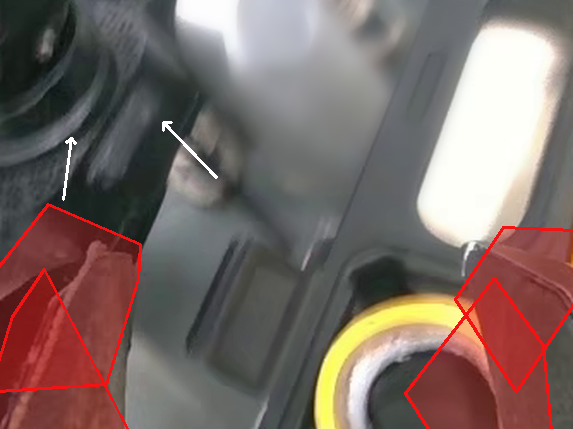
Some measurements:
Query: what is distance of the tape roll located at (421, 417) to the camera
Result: 160 millimetres
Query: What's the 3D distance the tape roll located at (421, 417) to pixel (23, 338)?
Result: 116 millimetres
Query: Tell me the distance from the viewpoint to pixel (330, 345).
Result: 160 millimetres
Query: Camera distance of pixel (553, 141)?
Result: 188 millimetres
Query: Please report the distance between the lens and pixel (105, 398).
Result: 78 millimetres
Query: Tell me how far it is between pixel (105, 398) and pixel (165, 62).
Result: 286 millimetres
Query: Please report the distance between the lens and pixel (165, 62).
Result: 343 millimetres
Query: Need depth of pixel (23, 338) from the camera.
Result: 65 millimetres
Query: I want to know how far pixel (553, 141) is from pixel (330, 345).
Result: 86 millimetres
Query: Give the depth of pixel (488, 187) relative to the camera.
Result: 197 millimetres
